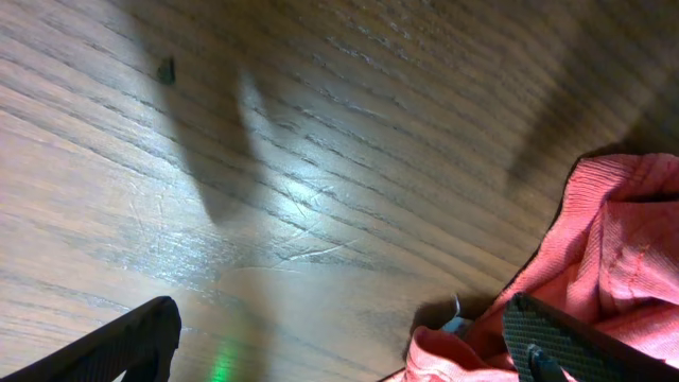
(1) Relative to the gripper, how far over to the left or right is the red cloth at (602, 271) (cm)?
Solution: 8.4 cm right
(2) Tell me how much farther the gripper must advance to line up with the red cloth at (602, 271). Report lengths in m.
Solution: about 0.016 m
